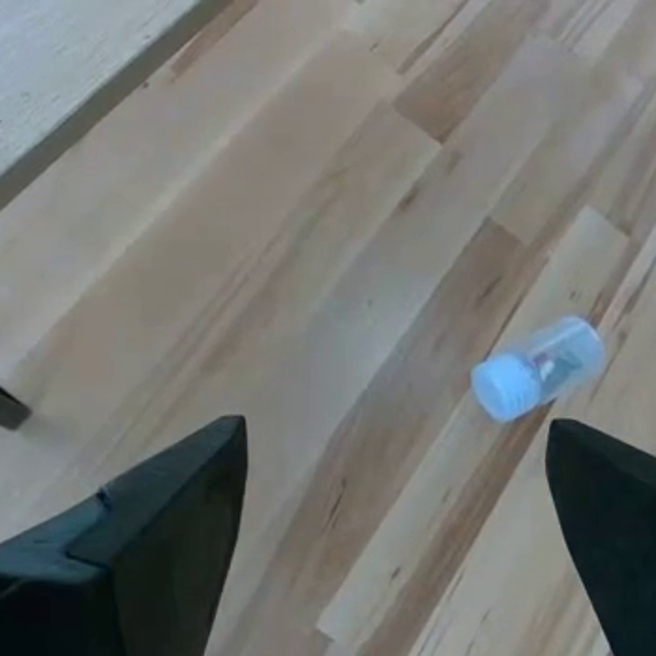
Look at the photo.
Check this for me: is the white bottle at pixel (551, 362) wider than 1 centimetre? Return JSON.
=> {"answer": true}
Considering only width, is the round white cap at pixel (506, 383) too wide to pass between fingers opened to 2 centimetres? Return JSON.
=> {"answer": true}
